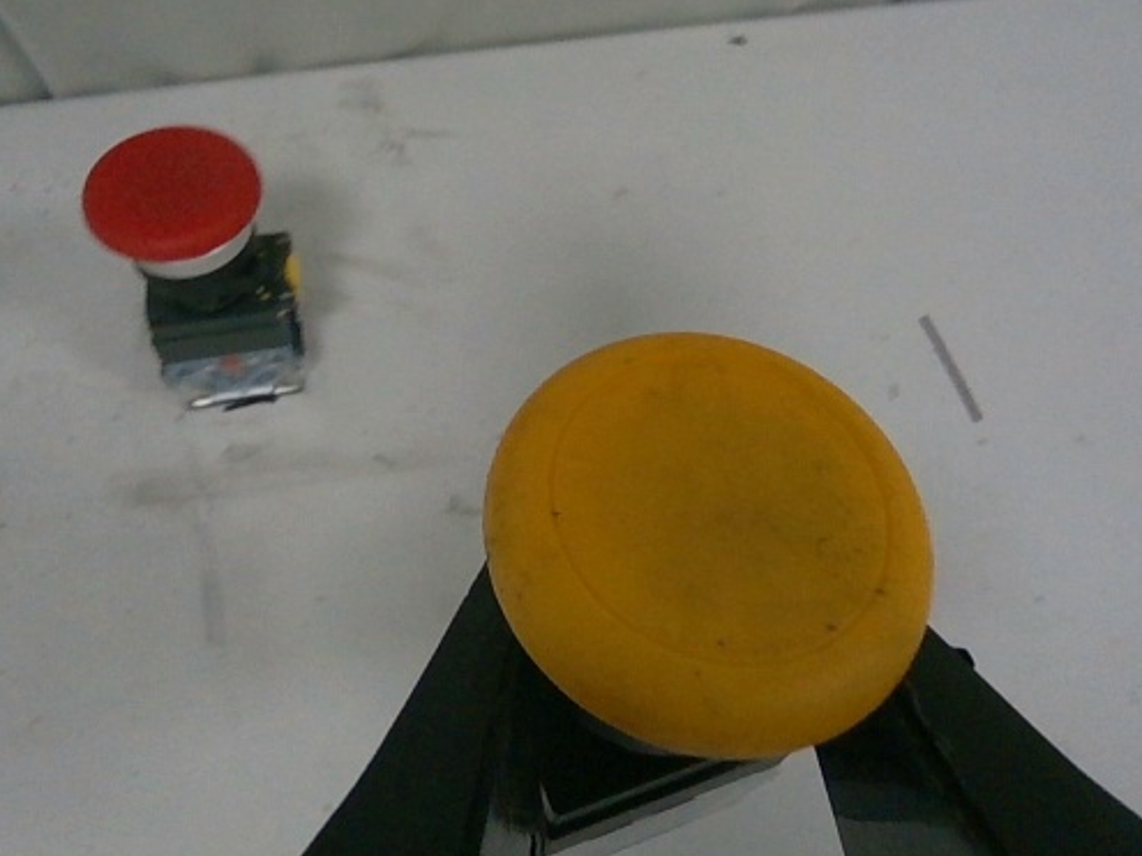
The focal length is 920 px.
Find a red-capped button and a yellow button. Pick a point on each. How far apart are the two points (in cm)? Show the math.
Red-capped button: at (174, 192), depth ≈ 20.5 cm
Yellow button: at (707, 543), depth ≈ 7.1 cm
Offset across the image ≈ 10.9 cm
Depth offset = 20.5 - 7.1 = 13.4 cm
Total distance = √(offset across the image² + depth offset²) = √(10.9² + 13.4²) = 17.3 cm
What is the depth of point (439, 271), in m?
0.288
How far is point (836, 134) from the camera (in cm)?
33.3
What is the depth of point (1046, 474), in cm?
26.9
